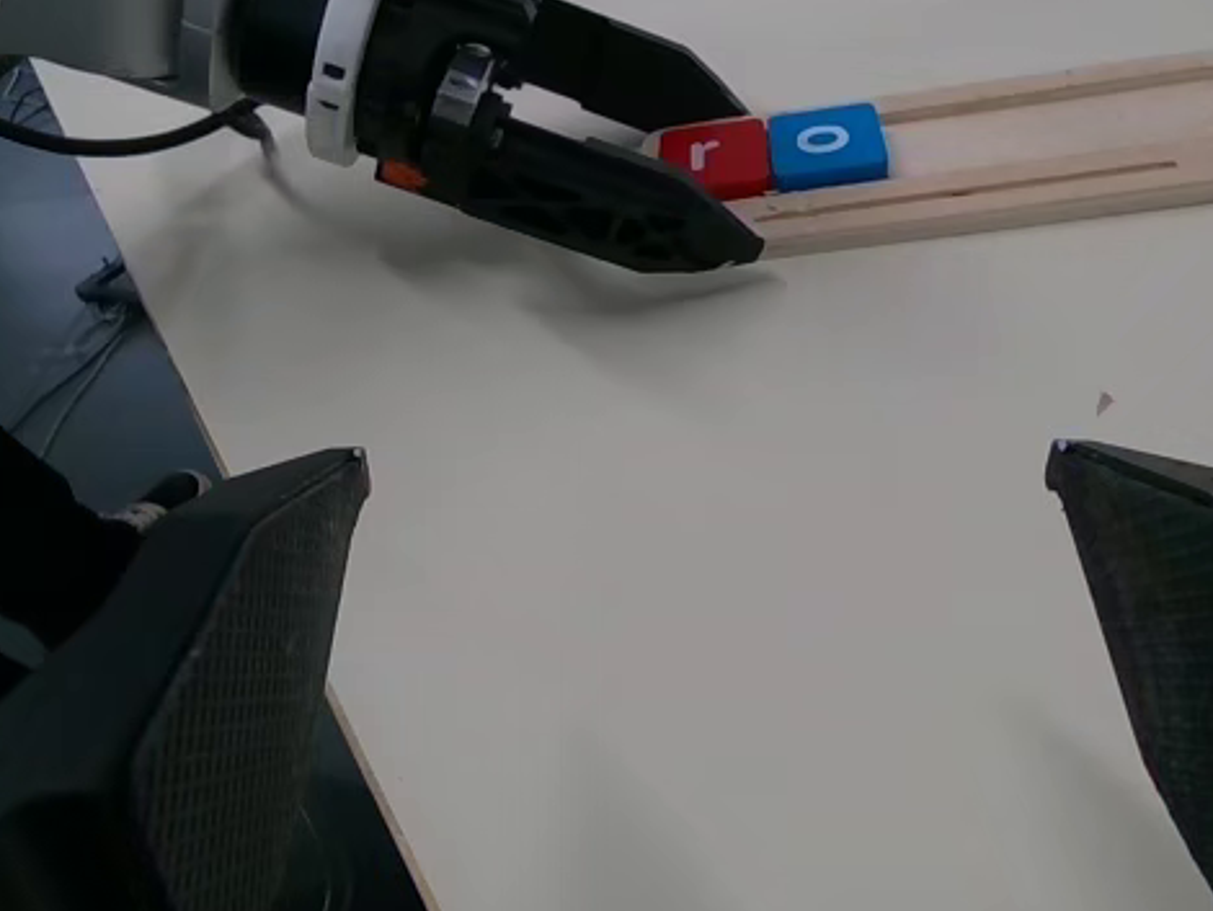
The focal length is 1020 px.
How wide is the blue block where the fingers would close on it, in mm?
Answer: 31 millimeters
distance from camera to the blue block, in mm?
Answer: 296 millimeters
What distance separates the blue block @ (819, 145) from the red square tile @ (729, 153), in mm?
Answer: 26 millimeters
